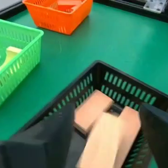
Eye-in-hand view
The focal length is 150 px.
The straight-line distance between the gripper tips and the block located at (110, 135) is 5.2 cm.
